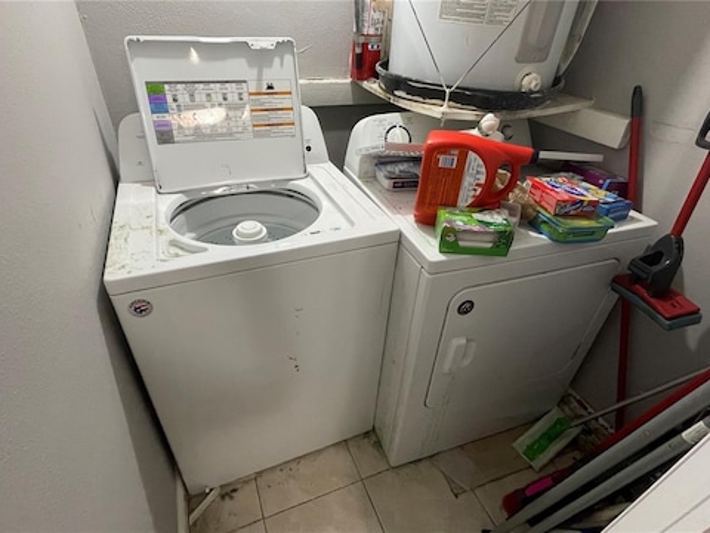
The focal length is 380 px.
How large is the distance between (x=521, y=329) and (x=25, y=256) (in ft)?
3.95

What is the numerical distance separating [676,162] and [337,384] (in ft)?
4.22

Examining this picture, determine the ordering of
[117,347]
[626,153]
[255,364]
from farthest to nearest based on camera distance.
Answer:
[626,153] > [255,364] > [117,347]

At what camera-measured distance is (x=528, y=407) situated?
158cm

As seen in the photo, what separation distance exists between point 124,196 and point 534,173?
1430 millimetres

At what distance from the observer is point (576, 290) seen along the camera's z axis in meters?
1.17

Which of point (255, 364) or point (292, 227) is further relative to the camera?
point (292, 227)

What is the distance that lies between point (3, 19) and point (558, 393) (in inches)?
76.5

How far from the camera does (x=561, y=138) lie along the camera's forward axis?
159 cm

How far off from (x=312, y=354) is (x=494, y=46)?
104cm

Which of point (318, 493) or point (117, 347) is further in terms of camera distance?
point (318, 493)

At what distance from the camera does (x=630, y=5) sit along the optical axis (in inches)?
49.6

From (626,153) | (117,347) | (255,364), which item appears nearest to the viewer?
(117,347)

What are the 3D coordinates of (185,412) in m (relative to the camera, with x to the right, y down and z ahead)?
(-0.50, 0.43, 1.11)

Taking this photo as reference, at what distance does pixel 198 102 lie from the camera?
46.4 inches

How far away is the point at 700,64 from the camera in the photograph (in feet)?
3.64

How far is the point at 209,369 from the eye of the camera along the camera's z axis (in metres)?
1.04

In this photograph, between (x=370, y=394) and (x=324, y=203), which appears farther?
(x=370, y=394)

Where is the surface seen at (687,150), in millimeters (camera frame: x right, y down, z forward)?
(998, -350, 1170)

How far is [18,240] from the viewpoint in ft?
1.68

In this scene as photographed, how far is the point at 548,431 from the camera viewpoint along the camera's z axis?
1582 millimetres

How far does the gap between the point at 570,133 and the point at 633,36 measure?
358mm

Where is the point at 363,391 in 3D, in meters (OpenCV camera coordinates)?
(0.03, 0.46, 1.40)
